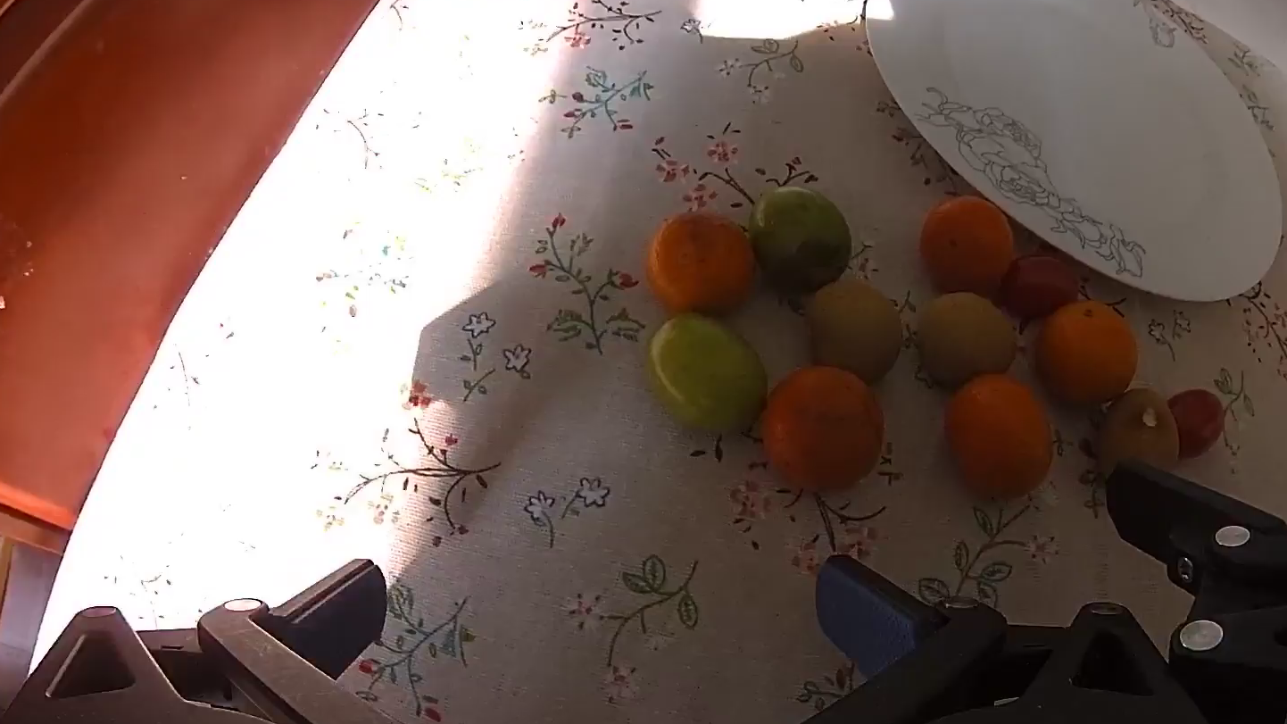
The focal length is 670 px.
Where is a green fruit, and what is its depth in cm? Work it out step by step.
Location: (708, 377)
Opposite edges: (656, 332), (754, 419)
Span in the image = √((754 - 656)² + (419 - 332)²) = 131 px
Real span ≈ 3.4 cm
Depth = focal length × real span / span in the image = 670 × 3.4 / 131 = 17.4 cm
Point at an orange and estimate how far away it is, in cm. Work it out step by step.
Location: (822, 420)
Opposite edges: (822, 366), (822, 488)
Span in the image = 488 - 366 = 122 px
Real span ≈ 3.0 cm
Depth = focal length × real span / span in the image = 670 × 3.0 / 122 = 16.5 cm
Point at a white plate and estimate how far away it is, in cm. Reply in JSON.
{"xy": [1090, 119], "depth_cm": 19.9}
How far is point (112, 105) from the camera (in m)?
0.17
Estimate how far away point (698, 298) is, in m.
0.18
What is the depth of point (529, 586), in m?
0.17
